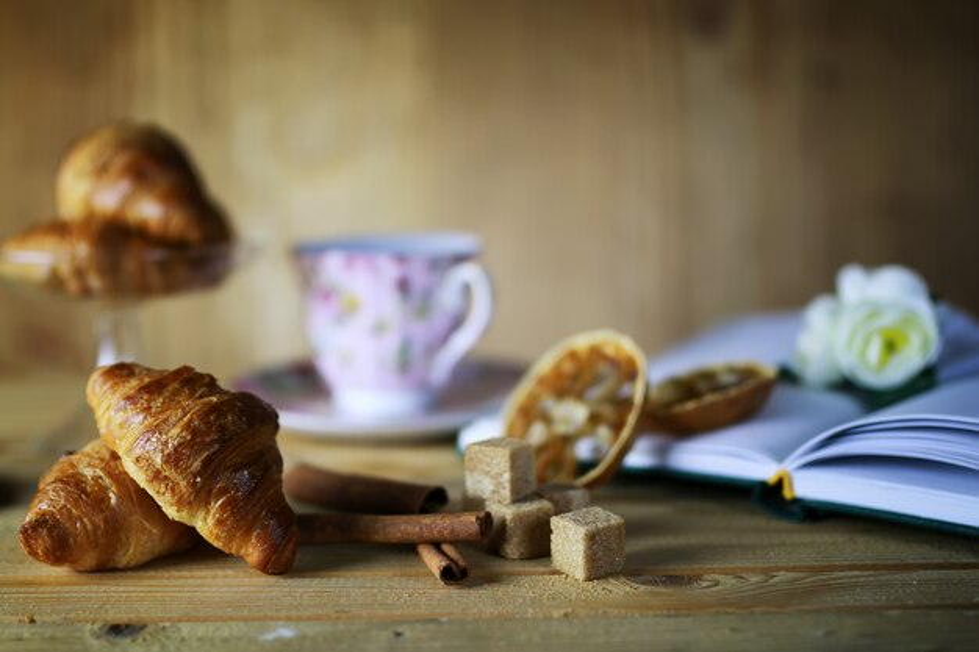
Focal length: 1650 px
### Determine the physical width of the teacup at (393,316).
3.4 inches

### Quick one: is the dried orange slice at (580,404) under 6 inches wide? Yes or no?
Yes

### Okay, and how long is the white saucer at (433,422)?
5.0 inches

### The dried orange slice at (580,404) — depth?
26.3 inches

